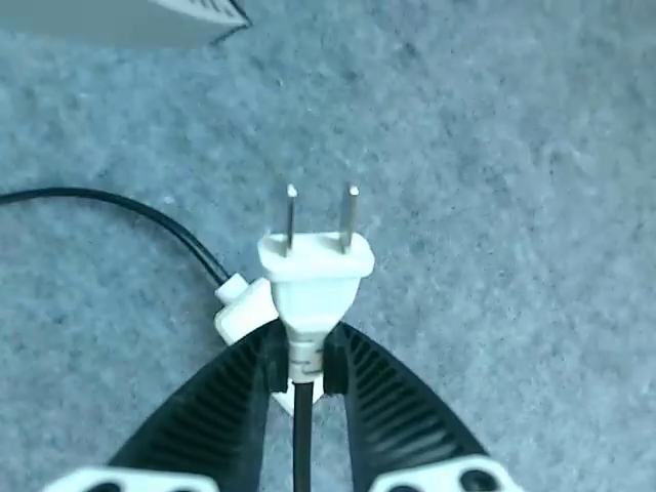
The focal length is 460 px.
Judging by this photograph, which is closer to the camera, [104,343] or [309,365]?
[309,365]

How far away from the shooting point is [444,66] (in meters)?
0.186

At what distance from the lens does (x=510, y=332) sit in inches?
7.88

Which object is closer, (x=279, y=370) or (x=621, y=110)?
(x=279, y=370)

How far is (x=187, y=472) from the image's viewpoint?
7.8 centimetres

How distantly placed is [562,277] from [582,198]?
35 mm

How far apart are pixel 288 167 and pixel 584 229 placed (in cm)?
12.8

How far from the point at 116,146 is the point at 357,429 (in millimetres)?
147

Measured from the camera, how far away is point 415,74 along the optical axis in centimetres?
18.5

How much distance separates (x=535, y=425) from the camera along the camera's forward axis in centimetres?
20.5

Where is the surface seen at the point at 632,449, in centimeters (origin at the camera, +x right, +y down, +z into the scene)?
(13.4, 9.3, 21.2)

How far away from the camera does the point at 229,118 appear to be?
0.594 feet

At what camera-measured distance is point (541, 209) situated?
0.643 feet

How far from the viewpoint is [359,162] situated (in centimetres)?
18.7

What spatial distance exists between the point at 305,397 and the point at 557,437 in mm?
141

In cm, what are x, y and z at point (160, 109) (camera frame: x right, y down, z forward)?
(-6.9, -5.3, 17.9)

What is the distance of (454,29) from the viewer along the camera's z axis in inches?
7.27

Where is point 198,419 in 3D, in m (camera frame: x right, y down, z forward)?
(-0.027, 0.033, 0.089)

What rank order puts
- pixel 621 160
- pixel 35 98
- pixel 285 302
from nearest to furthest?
pixel 285 302 → pixel 35 98 → pixel 621 160

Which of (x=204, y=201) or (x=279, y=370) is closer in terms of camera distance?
(x=279, y=370)

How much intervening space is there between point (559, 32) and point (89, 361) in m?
0.231

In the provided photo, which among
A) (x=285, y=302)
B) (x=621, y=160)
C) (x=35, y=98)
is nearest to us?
(x=285, y=302)

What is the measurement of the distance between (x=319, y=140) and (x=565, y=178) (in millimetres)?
105
